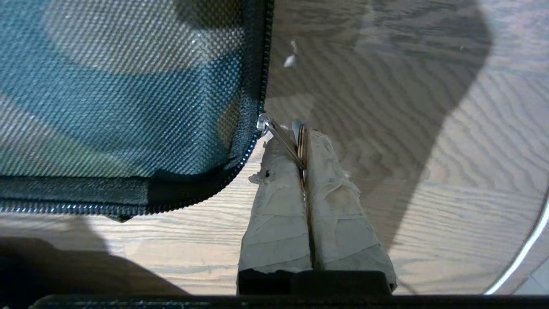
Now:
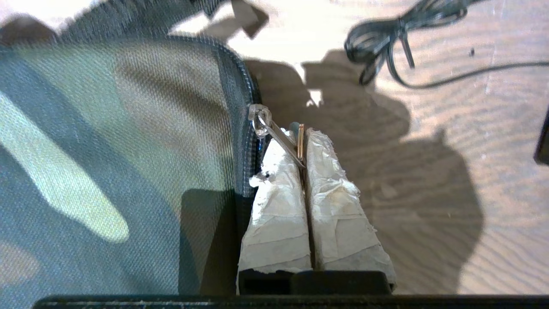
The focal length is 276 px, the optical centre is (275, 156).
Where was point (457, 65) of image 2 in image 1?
out of view
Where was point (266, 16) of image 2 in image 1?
out of view
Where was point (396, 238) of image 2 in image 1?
[394, 72]
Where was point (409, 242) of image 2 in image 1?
[408, 79]
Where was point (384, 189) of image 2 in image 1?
[399, 0]
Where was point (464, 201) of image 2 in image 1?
[483, 31]
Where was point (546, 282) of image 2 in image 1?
[523, 137]
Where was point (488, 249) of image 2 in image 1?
[485, 97]
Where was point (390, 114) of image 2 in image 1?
out of view
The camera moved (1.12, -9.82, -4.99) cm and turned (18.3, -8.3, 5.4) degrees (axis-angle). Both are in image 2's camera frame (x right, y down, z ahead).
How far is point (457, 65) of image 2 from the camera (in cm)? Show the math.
Match in image 1: out of view, so can't triangulate
Depth ≈ 25.1 cm
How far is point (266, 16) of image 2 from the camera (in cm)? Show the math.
Match in image 1: out of view, so can't triangulate
Depth ≈ 24.9 cm
